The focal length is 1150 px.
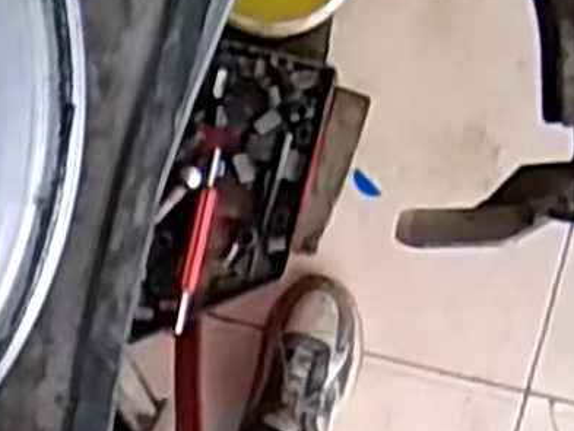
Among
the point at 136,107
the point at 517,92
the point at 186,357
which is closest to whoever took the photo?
the point at 136,107

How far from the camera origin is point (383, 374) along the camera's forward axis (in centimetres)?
128.1

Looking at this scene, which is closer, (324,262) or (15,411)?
(15,411)

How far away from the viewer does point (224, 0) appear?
53.5cm

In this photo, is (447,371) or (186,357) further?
(447,371)

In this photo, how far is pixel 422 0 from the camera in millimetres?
1242

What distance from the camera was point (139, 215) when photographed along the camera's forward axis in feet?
1.784

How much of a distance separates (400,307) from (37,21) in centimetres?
84.4

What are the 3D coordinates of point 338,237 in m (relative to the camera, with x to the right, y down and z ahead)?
(0.057, 0.025, 1.293)

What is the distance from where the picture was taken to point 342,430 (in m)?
1.269

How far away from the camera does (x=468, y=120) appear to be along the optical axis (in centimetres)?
124.3

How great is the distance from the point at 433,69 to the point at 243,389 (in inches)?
15.90

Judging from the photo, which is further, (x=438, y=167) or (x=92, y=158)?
(x=438, y=167)

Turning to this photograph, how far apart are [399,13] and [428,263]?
0.893ft

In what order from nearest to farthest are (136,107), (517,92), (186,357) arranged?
(136,107) < (186,357) < (517,92)

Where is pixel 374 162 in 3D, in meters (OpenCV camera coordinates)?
(0.096, -0.058, 1.280)

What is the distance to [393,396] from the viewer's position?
128.1cm

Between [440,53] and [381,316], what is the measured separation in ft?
0.953

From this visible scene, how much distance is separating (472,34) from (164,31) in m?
0.745

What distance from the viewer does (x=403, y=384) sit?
128.5 cm

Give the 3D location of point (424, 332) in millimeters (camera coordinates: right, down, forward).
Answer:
(151, 129, 1282)

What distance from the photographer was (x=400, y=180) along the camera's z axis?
126.8 centimetres

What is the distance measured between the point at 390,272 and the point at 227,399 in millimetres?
230
